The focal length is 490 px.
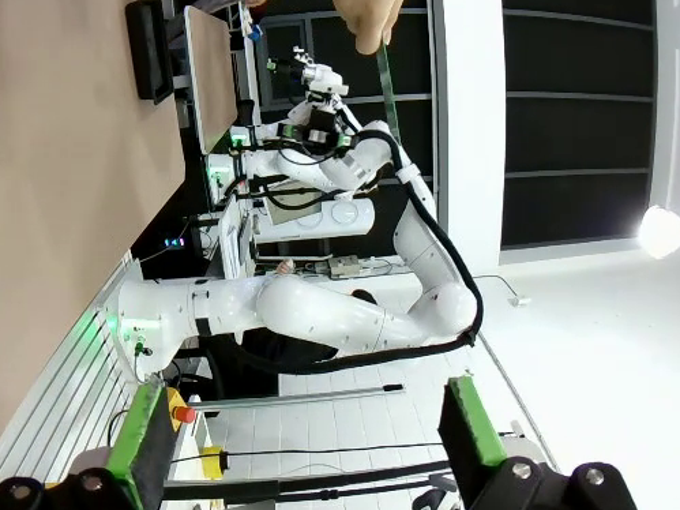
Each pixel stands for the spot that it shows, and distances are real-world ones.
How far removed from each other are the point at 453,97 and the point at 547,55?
1.183 meters

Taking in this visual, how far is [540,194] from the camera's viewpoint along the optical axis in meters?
5.116

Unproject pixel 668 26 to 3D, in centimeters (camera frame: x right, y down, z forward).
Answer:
(367.8, -249.5, 419.8)

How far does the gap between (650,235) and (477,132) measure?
228.3 cm

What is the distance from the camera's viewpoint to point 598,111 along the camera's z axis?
477.8 cm

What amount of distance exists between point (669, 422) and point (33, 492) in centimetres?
391.9

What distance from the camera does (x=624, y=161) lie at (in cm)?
503.0

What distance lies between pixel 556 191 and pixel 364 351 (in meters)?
4.891

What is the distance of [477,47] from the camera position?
432.6cm

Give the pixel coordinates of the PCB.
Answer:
(386, 71)

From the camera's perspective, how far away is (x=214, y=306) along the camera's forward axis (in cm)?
94.2

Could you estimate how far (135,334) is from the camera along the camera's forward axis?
2.971 feet

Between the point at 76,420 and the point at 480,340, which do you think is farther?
the point at 480,340

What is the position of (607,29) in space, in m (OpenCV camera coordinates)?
(2.913, -2.405, 4.404)

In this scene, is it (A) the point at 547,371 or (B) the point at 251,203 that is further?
(A) the point at 547,371

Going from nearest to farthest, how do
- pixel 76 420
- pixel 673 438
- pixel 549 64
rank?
pixel 76 420 → pixel 673 438 → pixel 549 64

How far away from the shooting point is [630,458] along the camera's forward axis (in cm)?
269.9

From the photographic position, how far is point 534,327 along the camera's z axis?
4.214m
